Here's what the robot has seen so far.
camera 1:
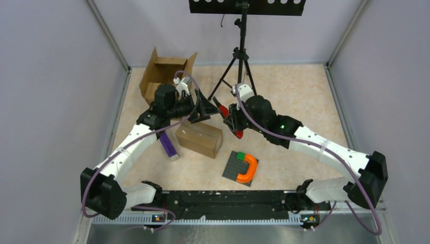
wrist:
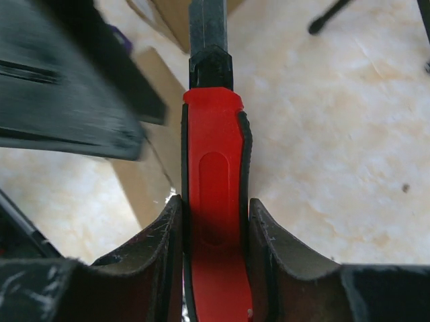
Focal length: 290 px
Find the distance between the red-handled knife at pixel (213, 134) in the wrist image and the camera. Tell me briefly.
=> Estimated at 12.5 cm.
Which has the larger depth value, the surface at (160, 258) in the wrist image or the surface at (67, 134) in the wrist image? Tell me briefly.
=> The surface at (67, 134) in the wrist image, by depth.
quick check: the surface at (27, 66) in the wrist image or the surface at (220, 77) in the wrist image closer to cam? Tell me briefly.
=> It's the surface at (27, 66) in the wrist image.
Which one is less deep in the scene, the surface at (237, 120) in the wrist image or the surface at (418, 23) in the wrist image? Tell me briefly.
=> The surface at (237, 120) in the wrist image is the nearer one.
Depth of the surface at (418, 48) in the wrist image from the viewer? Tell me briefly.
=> Roughly 35.6 cm.
